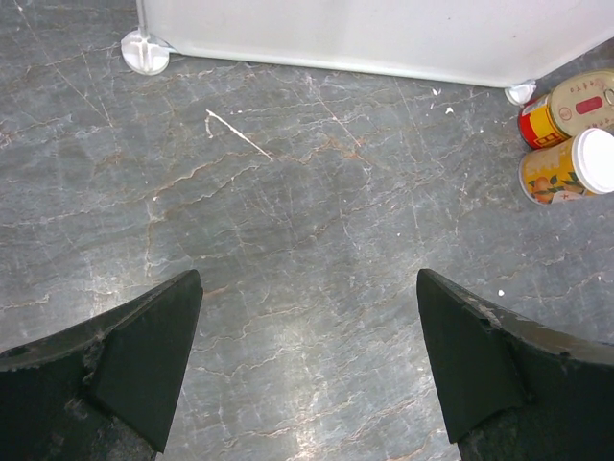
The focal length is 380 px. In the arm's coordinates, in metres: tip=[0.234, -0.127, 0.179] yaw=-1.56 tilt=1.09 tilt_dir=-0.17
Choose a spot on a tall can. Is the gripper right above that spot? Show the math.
Tall can: at (572, 170)
Going straight down, the gripper lands at: (238, 289)
Error right in the picture ≈ 0.311 m
Error up in the picture ≈ 0.115 m
Picture right, in the arm's axes = (cos(yaw), sin(yaw)) = (cos(-1.56), sin(-1.56)) = (0.011, -1.000)
Picture up, in the arm's axes = (-sin(yaw), cos(yaw)) = (1.000, 0.011)
Move = error right · picture right + error up · picture up = 0.311 · (0.011, -1.000) + 0.115 · (1.000, 0.011) = (0.118, -0.310) m
New position = tip + move = (0.234, -0.127) + (0.118, -0.310) = (0.352, -0.437) m
Distance to move = √(0.118² + (-0.310)²) = 0.332 m
Lined up (within 0.02 m)? 0.332 ≥ 0.02, so no
